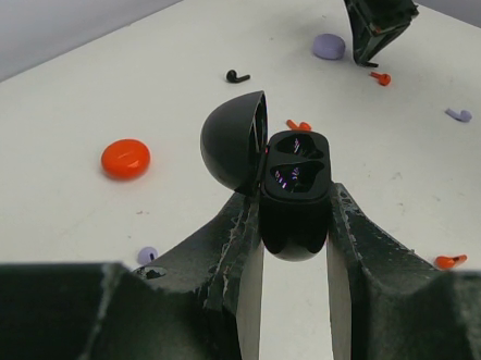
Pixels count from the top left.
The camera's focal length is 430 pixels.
The red disc is at a depth of 44 centimeters.
Side to side, the width of the red disc is about 5 centimeters.
